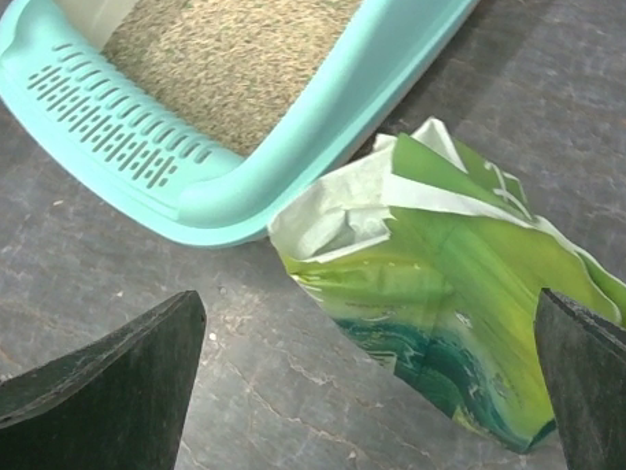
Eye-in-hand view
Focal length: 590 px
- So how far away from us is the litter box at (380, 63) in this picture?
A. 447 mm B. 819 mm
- A.
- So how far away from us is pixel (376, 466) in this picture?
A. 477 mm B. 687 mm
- A.
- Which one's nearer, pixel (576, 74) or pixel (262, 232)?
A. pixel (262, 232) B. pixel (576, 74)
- A.
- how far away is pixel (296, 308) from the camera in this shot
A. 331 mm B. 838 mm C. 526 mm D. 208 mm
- C.
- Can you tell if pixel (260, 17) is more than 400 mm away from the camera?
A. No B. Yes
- B.
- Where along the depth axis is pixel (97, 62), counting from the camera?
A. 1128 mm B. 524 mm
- B.
